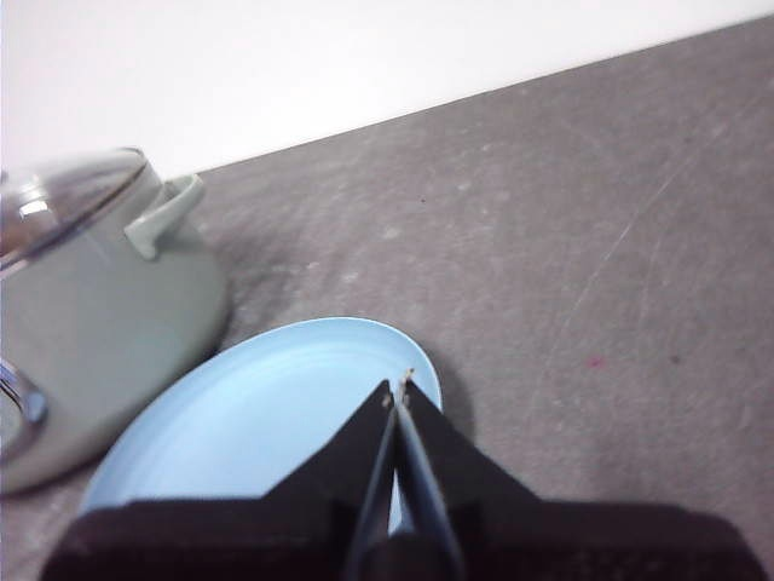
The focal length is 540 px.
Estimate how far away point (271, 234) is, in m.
0.57
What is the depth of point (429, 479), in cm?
8.4
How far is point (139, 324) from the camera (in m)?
0.34
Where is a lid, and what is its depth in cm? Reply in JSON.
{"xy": [46, 199], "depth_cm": 43.7}
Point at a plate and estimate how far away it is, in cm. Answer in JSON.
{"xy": [243, 420], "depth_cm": 33.0}
